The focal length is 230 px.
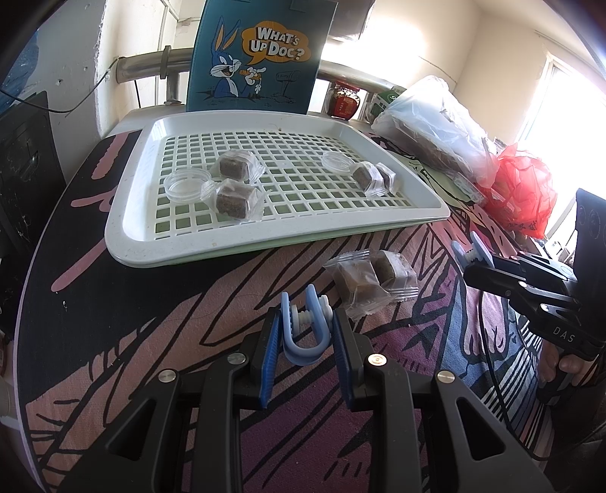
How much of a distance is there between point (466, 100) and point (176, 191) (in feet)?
9.148

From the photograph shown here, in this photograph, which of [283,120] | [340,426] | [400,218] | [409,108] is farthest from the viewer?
[409,108]

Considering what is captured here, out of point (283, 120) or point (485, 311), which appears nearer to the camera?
point (485, 311)

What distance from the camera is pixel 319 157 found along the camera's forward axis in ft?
0.903

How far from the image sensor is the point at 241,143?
258 millimetres

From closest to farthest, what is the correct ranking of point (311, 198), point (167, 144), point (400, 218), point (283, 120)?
point (400, 218) < point (311, 198) < point (167, 144) < point (283, 120)

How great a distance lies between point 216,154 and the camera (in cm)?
22.6

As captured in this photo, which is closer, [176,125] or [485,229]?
[176,125]

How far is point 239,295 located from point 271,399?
0.066 m

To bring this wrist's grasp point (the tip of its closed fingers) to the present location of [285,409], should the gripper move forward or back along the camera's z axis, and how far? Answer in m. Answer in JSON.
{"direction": "back", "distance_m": 0.030}

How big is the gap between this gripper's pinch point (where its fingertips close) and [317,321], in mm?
18

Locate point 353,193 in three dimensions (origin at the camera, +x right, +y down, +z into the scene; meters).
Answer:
(0.051, -0.064, 0.233)

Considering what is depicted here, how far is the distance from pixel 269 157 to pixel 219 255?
0.554 feet

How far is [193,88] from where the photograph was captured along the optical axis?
1.024 ft

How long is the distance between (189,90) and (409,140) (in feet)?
1.513

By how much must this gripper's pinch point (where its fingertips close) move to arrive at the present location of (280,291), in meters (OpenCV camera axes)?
(-0.015, -0.011, 0.019)

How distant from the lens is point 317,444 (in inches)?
3.52

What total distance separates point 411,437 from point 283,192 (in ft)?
0.647

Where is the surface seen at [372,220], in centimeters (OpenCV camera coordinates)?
(4.9, -2.4, 16.0)

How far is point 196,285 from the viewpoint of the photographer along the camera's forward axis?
13.5 centimetres

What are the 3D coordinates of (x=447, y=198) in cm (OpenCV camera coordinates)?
(25.1, -9.9, 34.4)

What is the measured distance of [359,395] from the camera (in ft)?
0.214

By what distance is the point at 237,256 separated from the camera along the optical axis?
15.9cm

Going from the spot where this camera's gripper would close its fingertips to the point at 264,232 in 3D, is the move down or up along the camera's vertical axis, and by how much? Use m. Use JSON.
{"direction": "up", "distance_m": 0.047}

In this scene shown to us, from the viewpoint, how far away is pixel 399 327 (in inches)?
5.94

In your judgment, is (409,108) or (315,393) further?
(409,108)

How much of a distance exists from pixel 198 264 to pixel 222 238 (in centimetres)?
4.3
